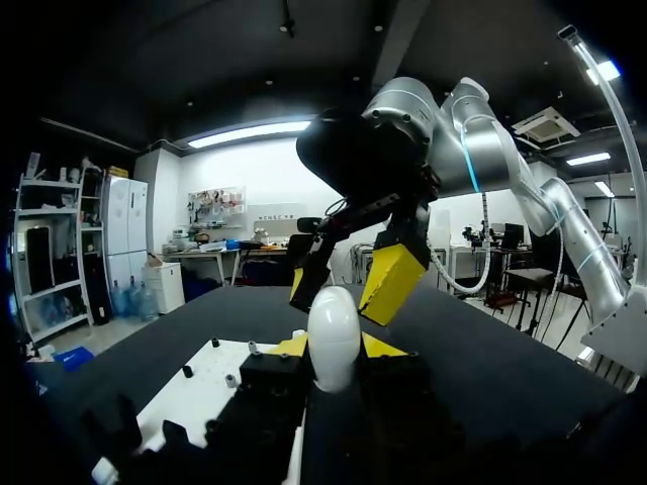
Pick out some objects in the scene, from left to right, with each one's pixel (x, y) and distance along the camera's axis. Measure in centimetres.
white cabinet: [165, 280], 191.0 cm
white desk: [193, 255], 238.4 cm
white desk: [455, 251], 262.2 cm

